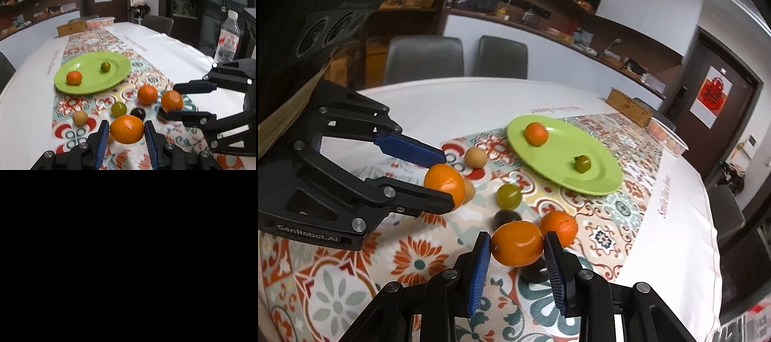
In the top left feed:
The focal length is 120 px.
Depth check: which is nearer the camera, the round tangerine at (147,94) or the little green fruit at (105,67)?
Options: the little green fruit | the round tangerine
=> the round tangerine
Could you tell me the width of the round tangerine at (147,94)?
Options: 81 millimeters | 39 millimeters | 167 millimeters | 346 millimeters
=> 39 millimeters
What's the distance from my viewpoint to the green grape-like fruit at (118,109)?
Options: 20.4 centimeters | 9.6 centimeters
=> 20.4 centimeters
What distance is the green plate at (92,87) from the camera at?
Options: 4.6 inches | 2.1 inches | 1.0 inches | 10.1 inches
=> 10.1 inches
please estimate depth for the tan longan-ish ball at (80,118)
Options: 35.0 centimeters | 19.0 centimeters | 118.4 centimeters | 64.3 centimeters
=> 19.0 centimeters
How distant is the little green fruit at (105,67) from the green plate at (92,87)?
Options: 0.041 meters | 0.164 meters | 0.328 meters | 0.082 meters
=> 0.082 meters
